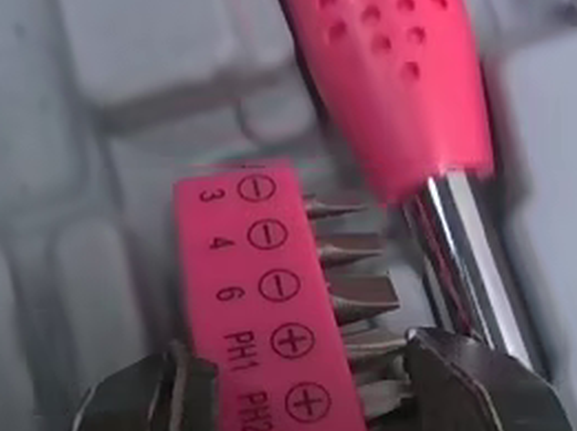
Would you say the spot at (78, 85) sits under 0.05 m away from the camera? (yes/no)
no

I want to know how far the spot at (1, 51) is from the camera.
0.119 m

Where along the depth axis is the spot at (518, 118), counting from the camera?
0.103 m

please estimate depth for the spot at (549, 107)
0.103 m

